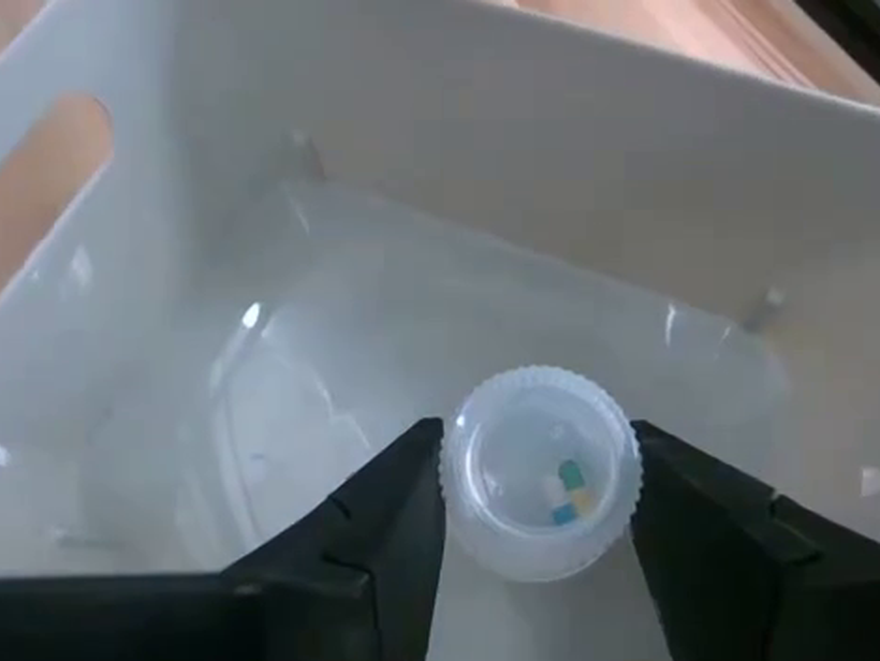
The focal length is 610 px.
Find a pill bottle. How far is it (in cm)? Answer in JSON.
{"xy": [540, 470], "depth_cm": 9.4}
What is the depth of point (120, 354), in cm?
17.3
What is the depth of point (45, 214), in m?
0.213
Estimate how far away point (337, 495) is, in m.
0.075
